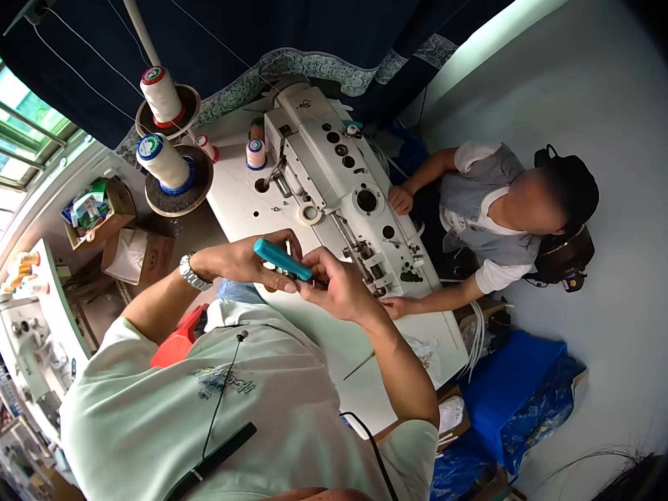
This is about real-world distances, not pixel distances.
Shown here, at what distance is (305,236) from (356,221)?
0.206m

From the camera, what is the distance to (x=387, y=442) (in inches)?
12.49

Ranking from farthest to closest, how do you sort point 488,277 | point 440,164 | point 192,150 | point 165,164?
point 440,164
point 488,277
point 192,150
point 165,164

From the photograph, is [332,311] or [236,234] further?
[236,234]

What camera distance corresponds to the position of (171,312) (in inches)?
13.03

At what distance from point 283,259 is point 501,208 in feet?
2.037

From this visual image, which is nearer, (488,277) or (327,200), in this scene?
(327,200)

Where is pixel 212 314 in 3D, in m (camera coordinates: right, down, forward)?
(-0.281, 0.147, 0.535)

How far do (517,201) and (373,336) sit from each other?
1.610 feet

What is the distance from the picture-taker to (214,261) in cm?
33.3

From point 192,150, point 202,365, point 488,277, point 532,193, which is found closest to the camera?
point 202,365

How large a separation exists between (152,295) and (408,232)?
73.1 cm

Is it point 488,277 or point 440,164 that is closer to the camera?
point 488,277

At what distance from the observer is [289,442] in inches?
8.43

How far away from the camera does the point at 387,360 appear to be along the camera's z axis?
0.379 meters

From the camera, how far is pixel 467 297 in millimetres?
788

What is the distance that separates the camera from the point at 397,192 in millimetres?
759

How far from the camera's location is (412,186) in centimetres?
80.4

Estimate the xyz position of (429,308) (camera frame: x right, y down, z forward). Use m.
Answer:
(0.311, 0.185, 0.782)

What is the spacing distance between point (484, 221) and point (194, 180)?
2.493 ft

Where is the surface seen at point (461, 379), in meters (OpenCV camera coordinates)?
(0.784, 0.775, 1.279)

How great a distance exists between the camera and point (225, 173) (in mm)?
666

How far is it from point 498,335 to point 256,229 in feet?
4.873
